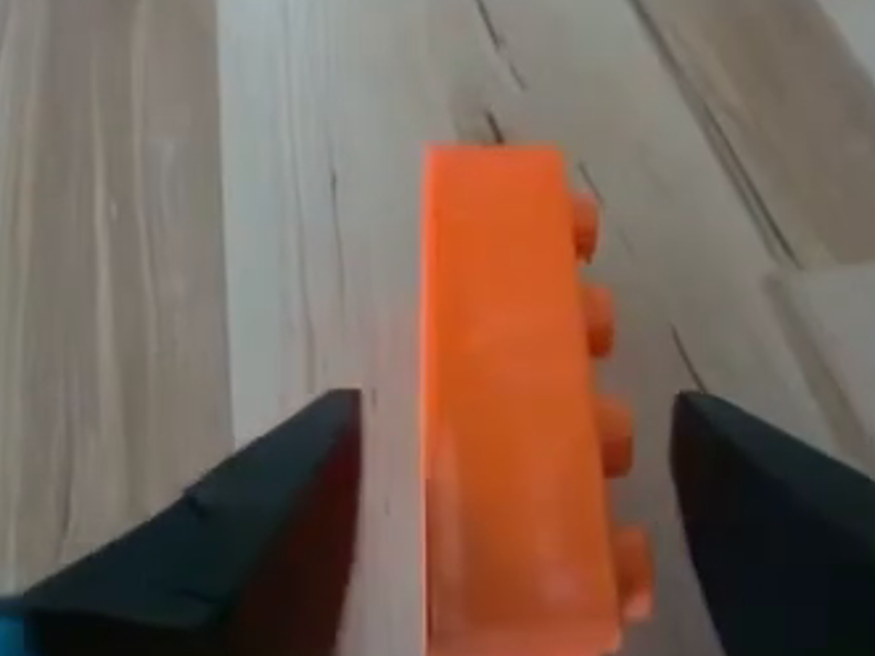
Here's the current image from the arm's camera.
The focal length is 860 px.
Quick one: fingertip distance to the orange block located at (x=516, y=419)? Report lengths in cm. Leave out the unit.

1.7

